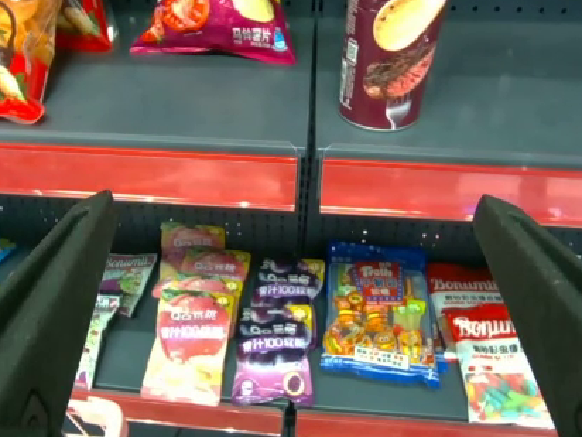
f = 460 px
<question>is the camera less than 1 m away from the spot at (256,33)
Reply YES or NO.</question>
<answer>YES.</answer>
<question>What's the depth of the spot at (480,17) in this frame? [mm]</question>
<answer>Roughly 554 mm.</answer>
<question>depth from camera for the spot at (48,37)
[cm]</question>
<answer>Roughly 40.3 cm.</answer>
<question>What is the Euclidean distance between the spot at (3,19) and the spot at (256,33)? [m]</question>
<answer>Roughly 0.218 m.</answer>
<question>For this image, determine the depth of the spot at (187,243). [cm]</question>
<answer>Roughly 79.0 cm.</answer>
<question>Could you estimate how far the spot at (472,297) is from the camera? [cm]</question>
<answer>Roughly 71.9 cm.</answer>
